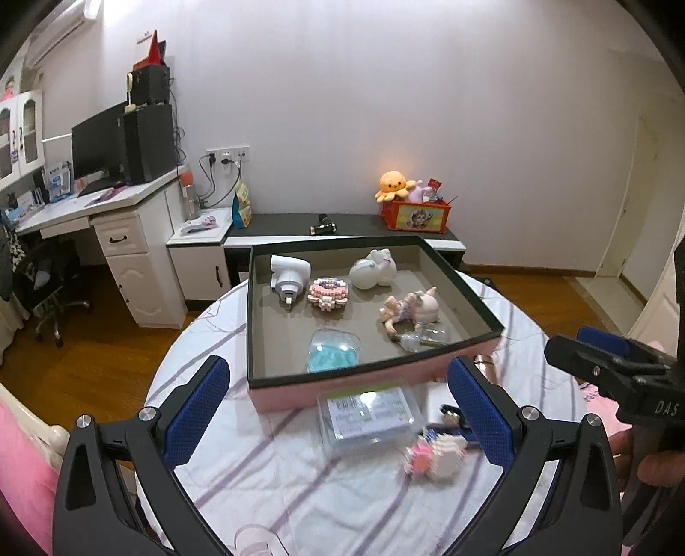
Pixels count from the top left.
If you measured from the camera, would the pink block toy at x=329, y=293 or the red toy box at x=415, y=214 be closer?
The pink block toy.
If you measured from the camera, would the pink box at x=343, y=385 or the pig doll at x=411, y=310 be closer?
The pink box.
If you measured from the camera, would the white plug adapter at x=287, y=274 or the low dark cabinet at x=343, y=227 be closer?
The white plug adapter.
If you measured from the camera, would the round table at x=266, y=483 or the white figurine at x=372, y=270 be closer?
The round table.
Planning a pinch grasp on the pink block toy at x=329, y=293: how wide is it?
Roughly 5.2 centimetres.
